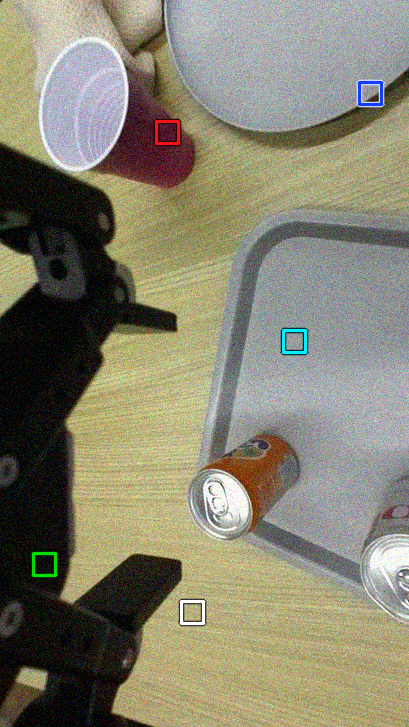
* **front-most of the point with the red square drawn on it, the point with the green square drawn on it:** The point with the green square drawn on it
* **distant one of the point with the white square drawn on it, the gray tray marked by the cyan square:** The point with the white square drawn on it
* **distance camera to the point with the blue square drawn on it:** 309 mm
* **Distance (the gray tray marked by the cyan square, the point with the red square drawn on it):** 209 mm
